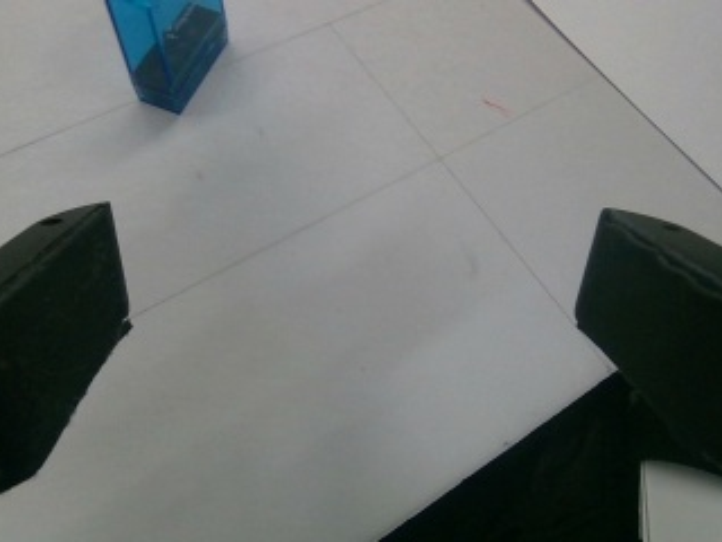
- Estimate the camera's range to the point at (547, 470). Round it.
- About 0.17 m from the camera.
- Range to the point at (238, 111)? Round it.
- That's 0.21 m.
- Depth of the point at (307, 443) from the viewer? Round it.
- I'd say 0.16 m.
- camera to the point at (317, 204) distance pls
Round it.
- Roughly 0.20 m.
